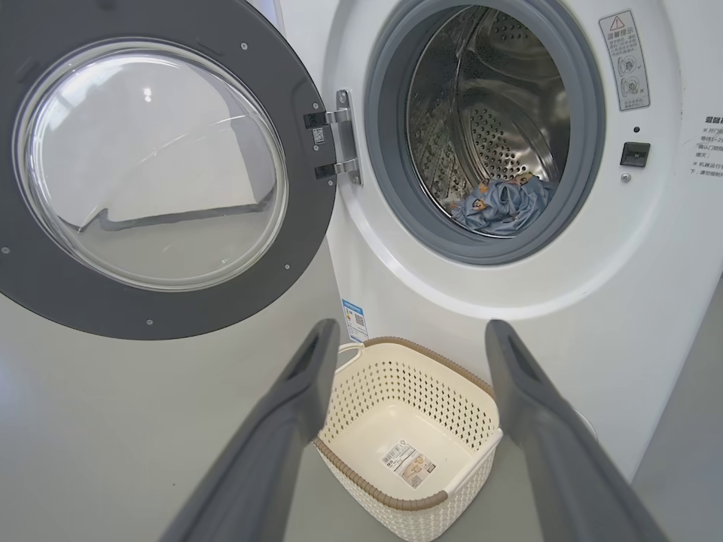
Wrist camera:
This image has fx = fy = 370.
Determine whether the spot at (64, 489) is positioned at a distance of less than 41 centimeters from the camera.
No.
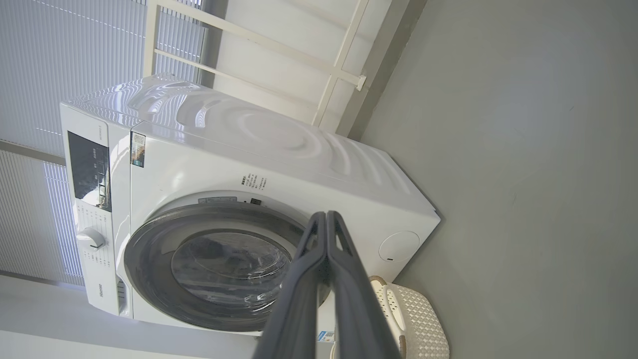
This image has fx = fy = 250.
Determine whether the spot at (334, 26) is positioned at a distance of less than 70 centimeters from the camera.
No.
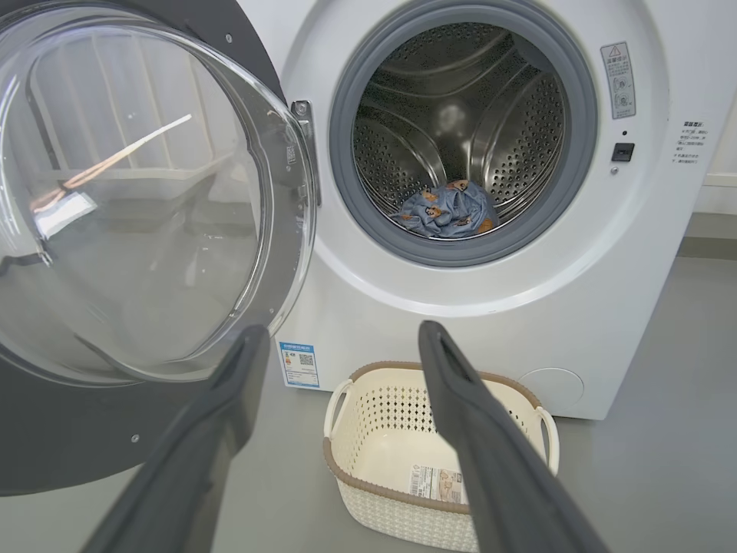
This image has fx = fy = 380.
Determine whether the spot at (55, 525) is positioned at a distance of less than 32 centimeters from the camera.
No.
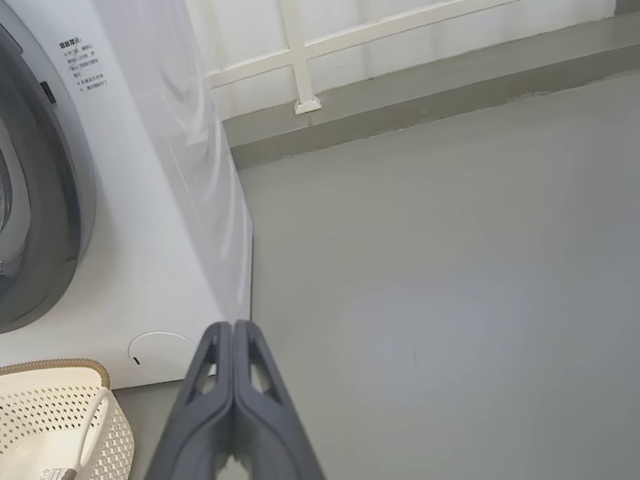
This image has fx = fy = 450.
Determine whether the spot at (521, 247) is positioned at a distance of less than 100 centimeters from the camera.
Yes.
